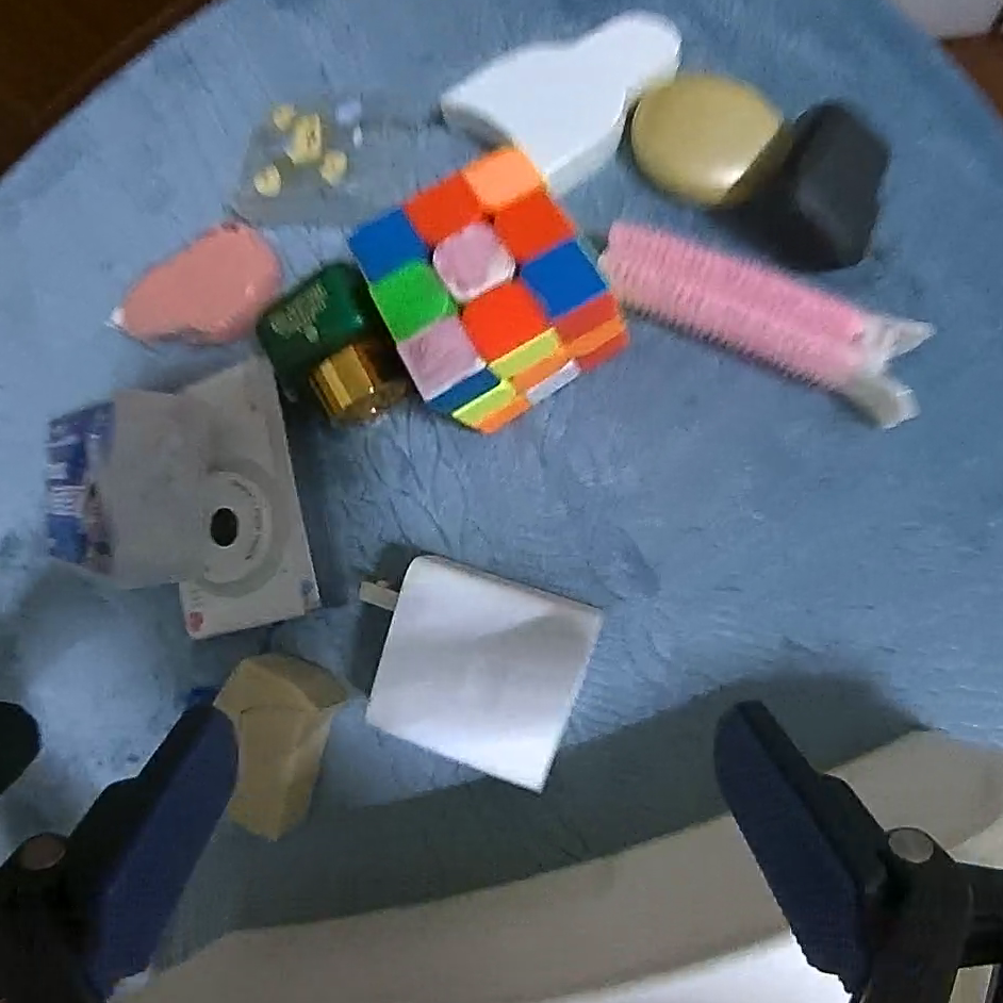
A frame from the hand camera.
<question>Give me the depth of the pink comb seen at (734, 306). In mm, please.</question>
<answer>I'd say 169mm.</answer>
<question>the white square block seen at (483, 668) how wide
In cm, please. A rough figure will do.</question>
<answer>Close to 5cm.</answer>
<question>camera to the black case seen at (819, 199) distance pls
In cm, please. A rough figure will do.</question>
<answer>About 16cm from the camera.</answer>
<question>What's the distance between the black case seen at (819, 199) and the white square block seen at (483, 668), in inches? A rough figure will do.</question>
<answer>Straight line: 7in.</answer>
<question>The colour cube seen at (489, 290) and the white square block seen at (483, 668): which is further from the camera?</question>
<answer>The white square block, by depth.</answer>
